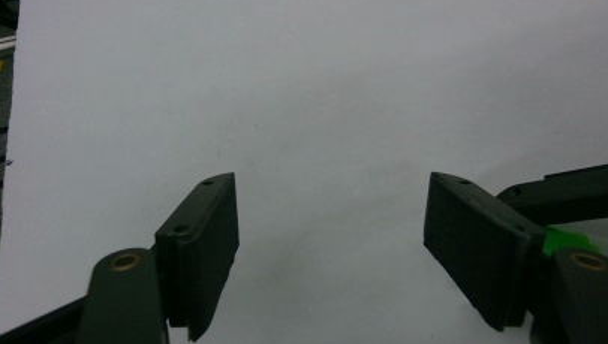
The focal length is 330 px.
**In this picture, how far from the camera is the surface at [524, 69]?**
It's about 16.8cm away.

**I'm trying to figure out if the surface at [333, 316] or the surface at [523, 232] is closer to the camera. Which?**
The surface at [523, 232] is closest.

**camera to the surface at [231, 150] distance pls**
Estimated at 15.1cm.

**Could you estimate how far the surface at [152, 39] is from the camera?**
It's about 18.2cm away.

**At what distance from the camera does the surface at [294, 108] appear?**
16.0cm, roughly.

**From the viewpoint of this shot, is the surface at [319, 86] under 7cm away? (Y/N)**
N

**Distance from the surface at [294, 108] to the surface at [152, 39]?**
Somewhere around 9.5cm.

